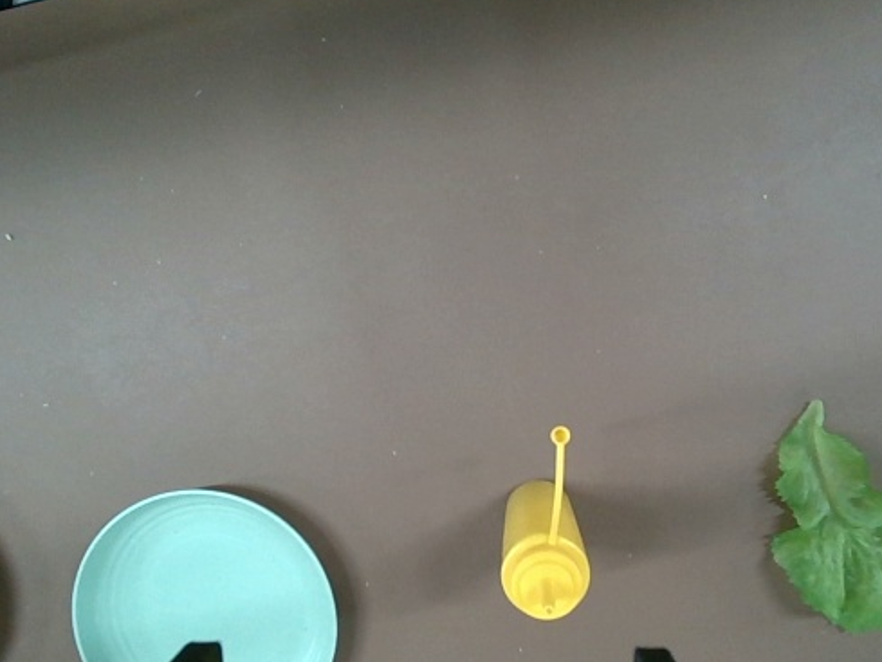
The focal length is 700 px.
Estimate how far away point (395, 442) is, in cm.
51.5
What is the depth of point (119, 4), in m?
0.49
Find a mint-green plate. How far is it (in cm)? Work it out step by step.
Position in the image: (193, 563)
Opposite edges: (79, 568), (333, 657)
Size in the image = sqrt((333 - 79)**2 + (657 - 568)**2) = 269 px
Actual size ~ 19.8 cm
Distance from the camera = focal length * actual size / size in the image = 700 * 19.8 / 269 = 51.5 cm
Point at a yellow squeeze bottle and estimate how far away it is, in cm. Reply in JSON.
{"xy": [545, 560], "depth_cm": 36.8}
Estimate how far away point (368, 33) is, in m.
0.48
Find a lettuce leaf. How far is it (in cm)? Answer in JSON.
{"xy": [866, 549], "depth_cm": 49.5}
